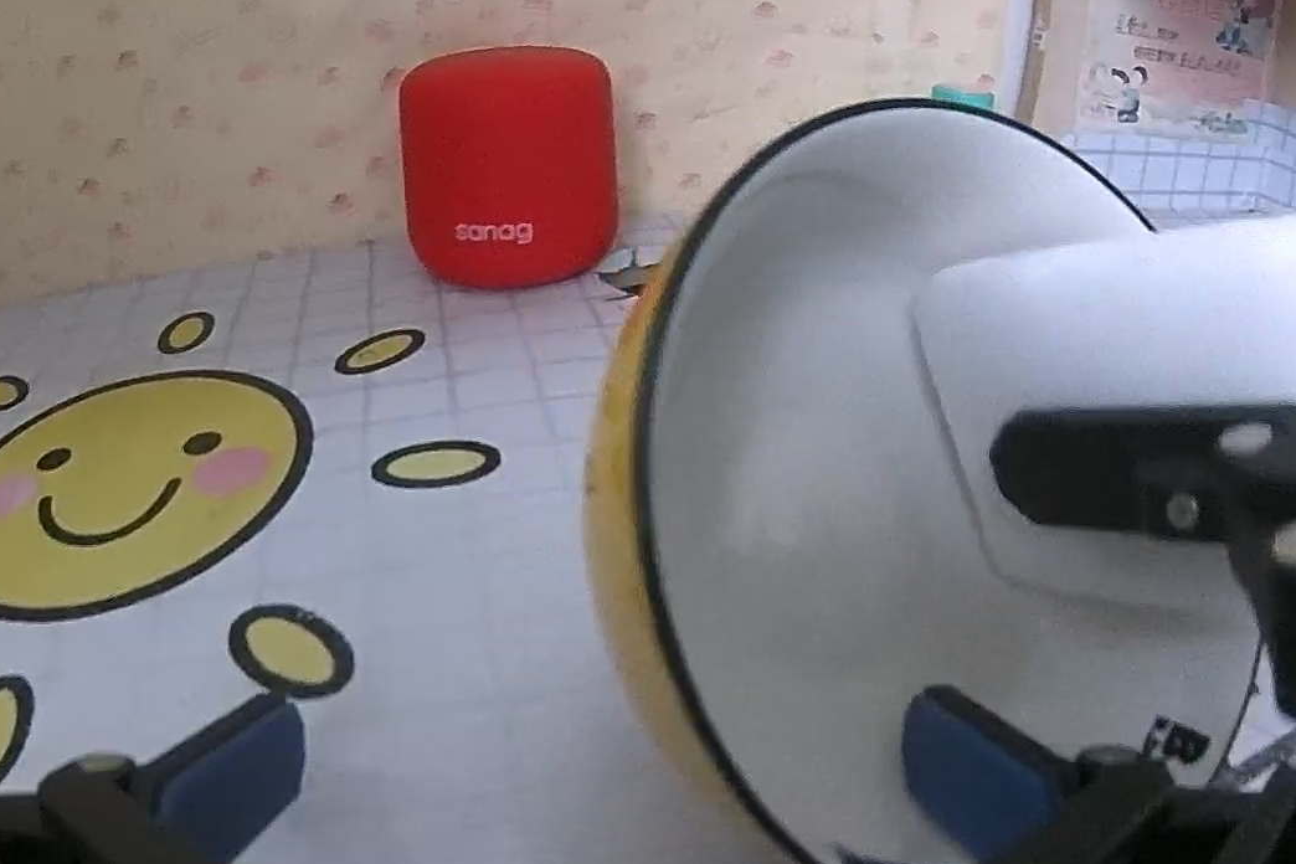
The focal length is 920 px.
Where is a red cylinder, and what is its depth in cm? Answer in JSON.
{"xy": [510, 159], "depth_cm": 28.8}
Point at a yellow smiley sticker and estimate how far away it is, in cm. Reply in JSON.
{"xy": [118, 495], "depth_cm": 22.2}
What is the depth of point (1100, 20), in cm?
33.6
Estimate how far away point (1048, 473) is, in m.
0.12
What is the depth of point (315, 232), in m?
0.36
